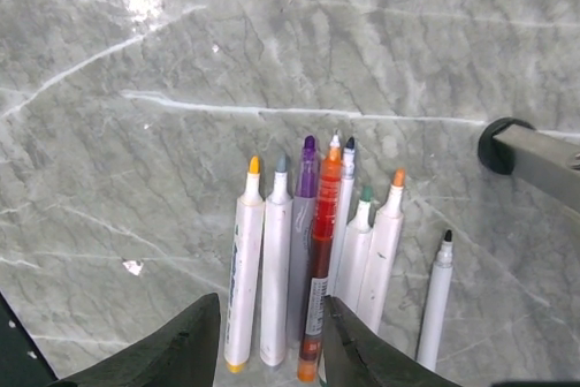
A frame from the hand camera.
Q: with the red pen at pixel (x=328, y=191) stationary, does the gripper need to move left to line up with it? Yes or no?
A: No.
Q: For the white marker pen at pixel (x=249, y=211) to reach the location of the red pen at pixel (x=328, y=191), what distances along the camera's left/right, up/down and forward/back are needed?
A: 3.4 cm right, 0.8 cm up, 0.8 cm back.
